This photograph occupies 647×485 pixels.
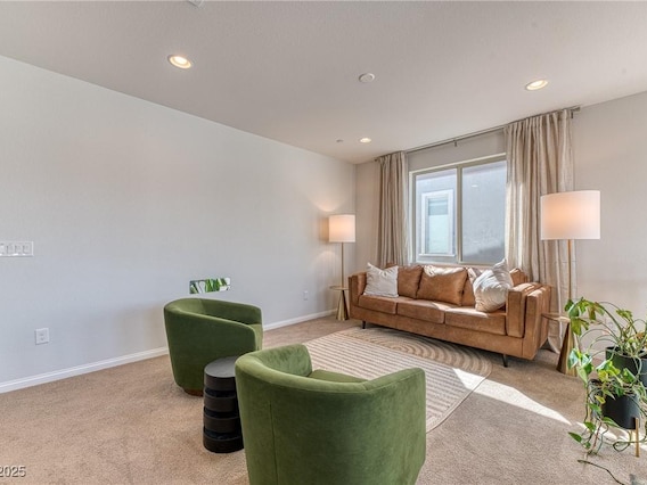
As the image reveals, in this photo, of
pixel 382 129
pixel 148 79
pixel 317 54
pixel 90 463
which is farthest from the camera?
pixel 382 129

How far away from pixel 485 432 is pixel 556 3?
2603 millimetres

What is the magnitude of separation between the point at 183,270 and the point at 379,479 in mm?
2830

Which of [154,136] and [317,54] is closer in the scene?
[317,54]

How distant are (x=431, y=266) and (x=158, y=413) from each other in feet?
11.1

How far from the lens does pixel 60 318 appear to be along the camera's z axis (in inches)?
100

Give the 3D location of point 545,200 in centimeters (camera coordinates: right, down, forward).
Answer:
(200, -38, 266)

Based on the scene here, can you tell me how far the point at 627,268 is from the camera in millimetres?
2815

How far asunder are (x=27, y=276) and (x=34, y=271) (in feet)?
0.17

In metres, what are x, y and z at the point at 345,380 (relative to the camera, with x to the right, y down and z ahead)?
(0.12, 0.74, 1.58)

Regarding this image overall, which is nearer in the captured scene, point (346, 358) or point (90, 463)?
point (90, 463)

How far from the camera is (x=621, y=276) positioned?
2.85 metres

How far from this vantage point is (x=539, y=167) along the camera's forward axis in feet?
10.6

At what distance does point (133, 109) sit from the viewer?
2911 millimetres

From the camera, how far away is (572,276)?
117 inches

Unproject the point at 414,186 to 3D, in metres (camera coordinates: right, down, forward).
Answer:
(1.43, -0.89, 4.64)

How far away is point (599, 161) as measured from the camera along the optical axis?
2.95 metres

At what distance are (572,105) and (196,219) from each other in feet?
13.6

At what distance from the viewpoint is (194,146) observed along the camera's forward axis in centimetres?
332

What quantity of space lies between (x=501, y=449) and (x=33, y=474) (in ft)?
8.12

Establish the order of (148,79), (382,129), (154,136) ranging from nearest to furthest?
1. (148,79)
2. (154,136)
3. (382,129)

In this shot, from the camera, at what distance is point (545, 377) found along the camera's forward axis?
2.55 metres
